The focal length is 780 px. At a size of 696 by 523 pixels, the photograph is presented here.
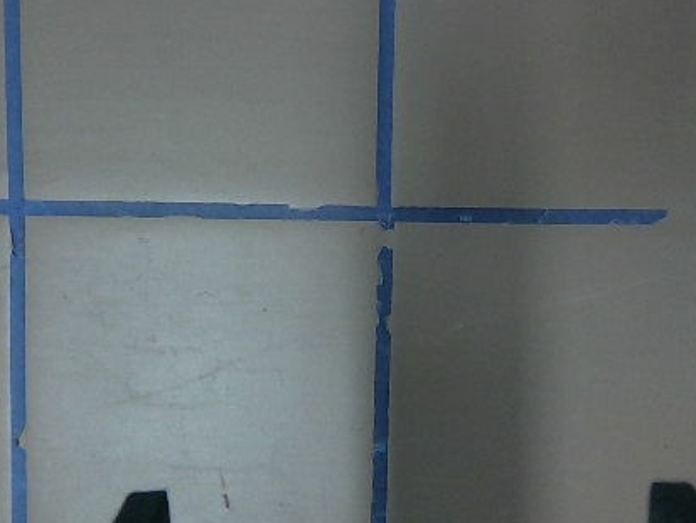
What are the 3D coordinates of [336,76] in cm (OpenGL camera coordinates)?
(-0.8, 11.9, -49.9)

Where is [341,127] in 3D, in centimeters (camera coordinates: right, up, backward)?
(-0.4, 8.7, -50.3)

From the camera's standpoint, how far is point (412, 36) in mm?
497

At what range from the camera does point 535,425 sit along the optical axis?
1.741 feet

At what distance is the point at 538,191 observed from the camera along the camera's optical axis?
1.677 feet

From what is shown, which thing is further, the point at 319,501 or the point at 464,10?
the point at 319,501

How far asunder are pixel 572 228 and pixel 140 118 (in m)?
0.290

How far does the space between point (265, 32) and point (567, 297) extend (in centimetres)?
26.2

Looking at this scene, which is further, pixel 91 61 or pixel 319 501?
pixel 319 501

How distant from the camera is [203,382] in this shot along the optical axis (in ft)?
1.712

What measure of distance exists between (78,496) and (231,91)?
0.288m

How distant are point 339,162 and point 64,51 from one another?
189 mm

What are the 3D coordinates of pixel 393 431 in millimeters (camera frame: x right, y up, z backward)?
(30, -113, -529)

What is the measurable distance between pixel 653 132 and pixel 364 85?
191 mm

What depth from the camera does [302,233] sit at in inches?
20.12

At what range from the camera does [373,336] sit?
0.521m

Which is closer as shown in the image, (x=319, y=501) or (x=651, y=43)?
(x=651, y=43)

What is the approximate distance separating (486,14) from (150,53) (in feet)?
0.711

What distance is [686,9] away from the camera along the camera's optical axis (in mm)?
499

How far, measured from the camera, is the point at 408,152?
506mm

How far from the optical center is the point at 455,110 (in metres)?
0.503
